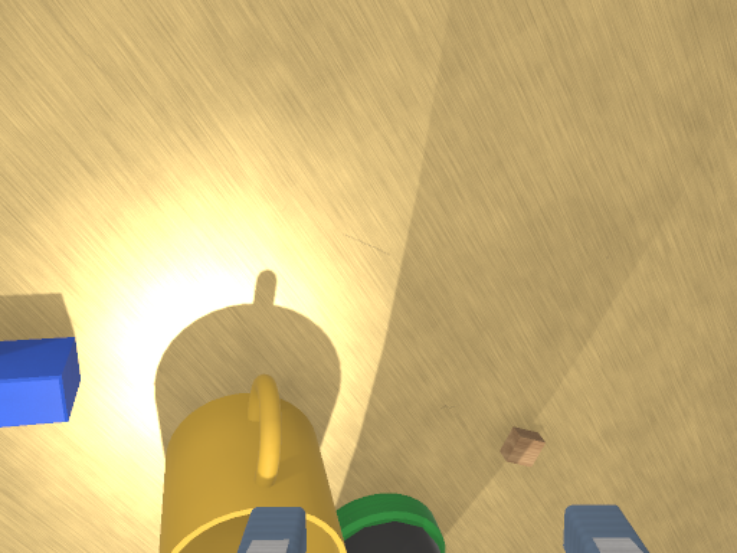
**Depth order question: does the point at column 141, row 403 come after the block seen at column 38, row 380 going away from the camera?
Options: Yes | No**
Yes

**Tell me how far into the scene the mug seen at column 231, row 475 sits, measured from the camera.
Options: 31.3 cm | 66.4 cm | 299.0 cm | 140.9 cm**
31.3 cm

**Please compute the straight-line distance between the point at column 351, row 451 and the point at column 141, row 403.
Options: 13.0 cm | 6.6 cm**
13.0 cm

**Estimate the camera's range to the point at column 59, row 347.
Options: 32.7 cm | 55.7 cm | 94.8 cm**
32.7 cm

